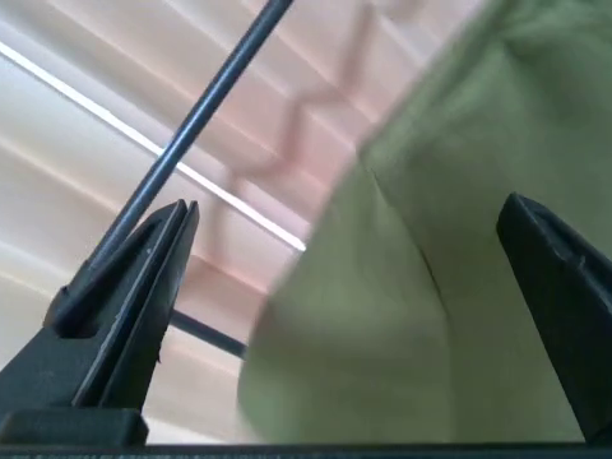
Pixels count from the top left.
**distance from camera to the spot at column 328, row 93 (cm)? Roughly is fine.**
71

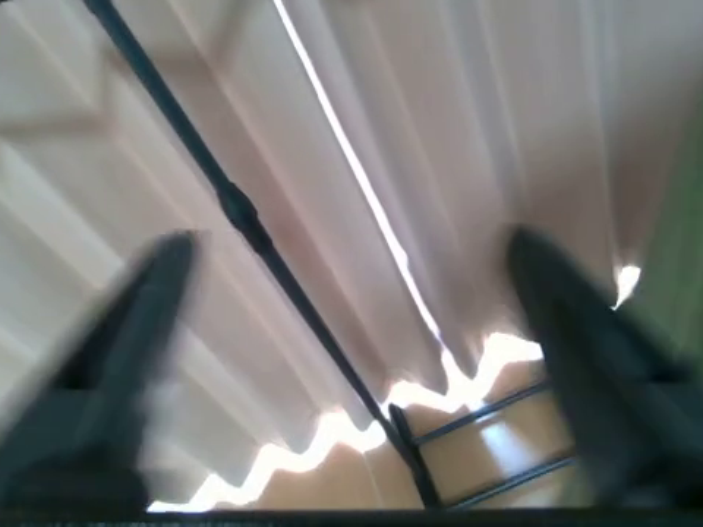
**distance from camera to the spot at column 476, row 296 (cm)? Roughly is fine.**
106

